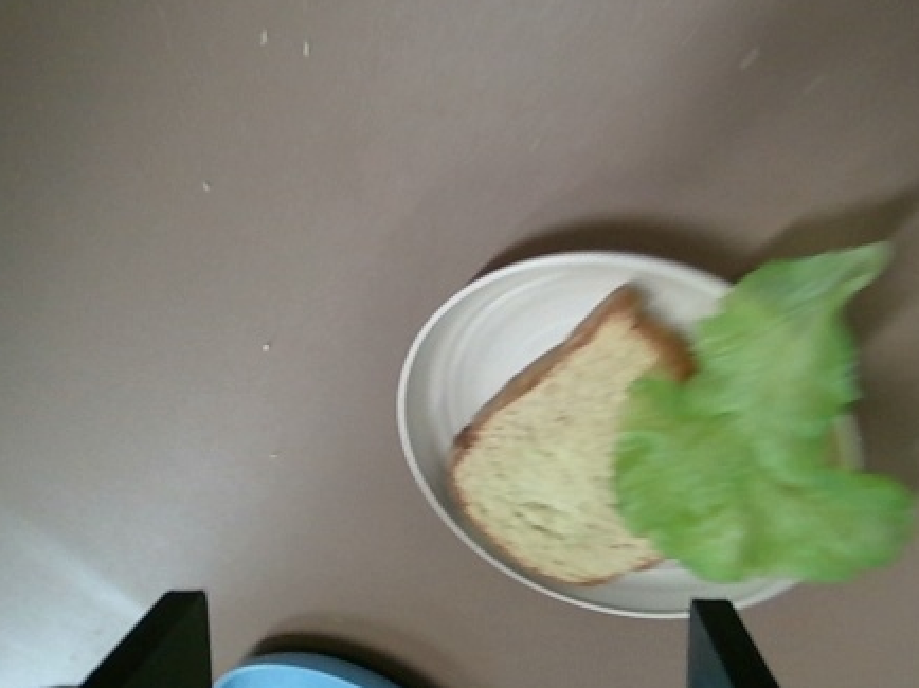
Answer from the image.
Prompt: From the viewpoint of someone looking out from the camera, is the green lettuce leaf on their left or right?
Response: Right

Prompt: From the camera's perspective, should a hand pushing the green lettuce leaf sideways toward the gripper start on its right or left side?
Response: Right

